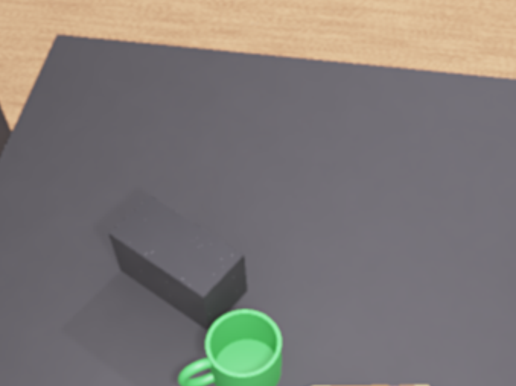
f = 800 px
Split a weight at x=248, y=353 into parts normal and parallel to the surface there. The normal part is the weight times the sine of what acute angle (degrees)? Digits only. 90
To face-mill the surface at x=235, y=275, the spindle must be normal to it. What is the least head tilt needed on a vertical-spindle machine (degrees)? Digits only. 89
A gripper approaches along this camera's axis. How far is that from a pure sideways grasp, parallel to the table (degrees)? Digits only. 52
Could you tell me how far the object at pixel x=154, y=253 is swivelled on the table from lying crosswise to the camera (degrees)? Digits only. 39
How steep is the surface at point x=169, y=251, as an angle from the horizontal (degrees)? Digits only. 0
